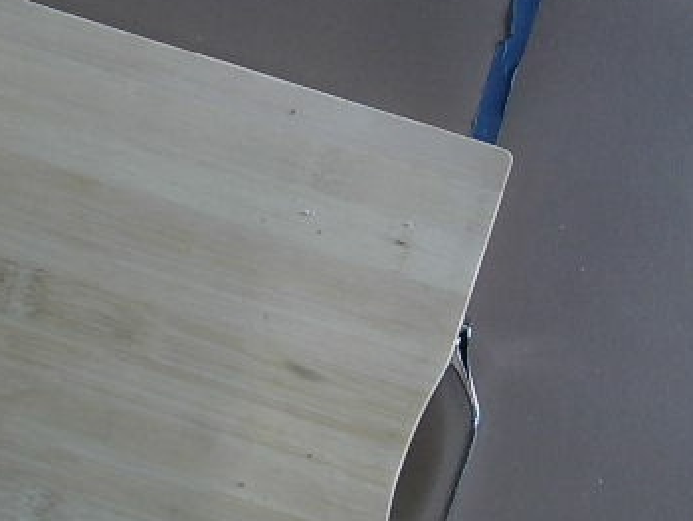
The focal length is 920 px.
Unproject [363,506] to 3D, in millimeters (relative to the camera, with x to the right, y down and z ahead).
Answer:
(6, 91, 338)

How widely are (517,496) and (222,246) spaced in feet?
0.477

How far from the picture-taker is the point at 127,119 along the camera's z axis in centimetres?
33.6

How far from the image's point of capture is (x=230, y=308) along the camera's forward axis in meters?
0.336

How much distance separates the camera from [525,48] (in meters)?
0.348

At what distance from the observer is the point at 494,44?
13.71 inches

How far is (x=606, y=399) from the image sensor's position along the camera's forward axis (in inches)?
13.73

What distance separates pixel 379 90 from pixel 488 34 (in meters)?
0.046

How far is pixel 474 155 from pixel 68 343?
16.5 centimetres

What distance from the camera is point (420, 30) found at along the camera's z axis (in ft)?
1.141

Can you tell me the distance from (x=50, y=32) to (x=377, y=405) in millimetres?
184

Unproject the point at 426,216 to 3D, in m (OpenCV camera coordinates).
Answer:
(0.029, -0.016, 0.338)

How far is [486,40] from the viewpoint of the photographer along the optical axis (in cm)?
34.8

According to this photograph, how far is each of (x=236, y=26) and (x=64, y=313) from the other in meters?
0.126

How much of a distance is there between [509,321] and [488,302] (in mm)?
11

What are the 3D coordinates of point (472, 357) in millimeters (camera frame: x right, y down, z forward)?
(47, 37, 347)

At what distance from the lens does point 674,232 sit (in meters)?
0.349

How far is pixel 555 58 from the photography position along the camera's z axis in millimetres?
349
